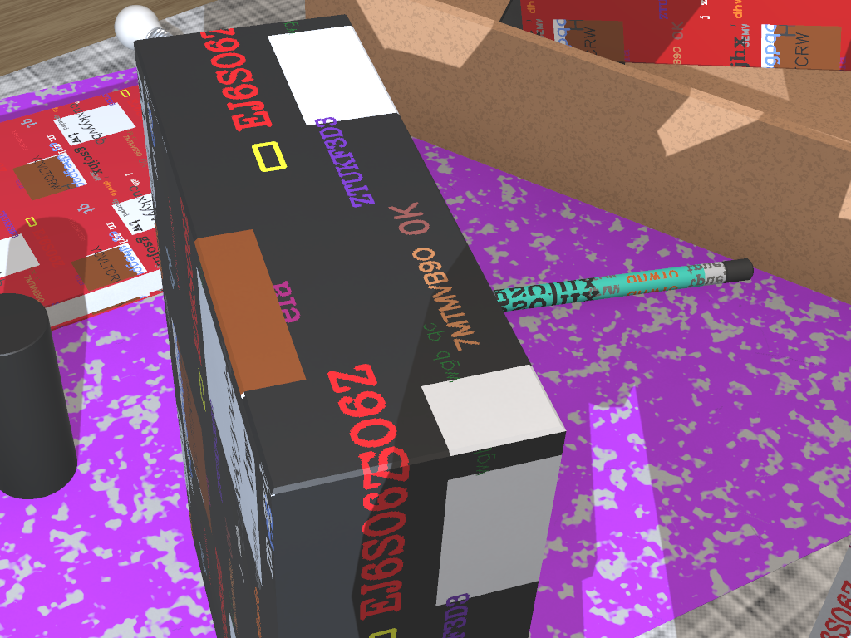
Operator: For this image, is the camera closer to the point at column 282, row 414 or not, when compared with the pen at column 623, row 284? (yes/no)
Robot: Yes
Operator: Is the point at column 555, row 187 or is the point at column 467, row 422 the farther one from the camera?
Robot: The point at column 555, row 187
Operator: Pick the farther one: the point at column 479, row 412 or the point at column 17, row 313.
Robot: The point at column 17, row 313
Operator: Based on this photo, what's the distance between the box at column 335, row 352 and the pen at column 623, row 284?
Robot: 33.5 cm
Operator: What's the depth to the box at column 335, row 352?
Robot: 25.7 cm
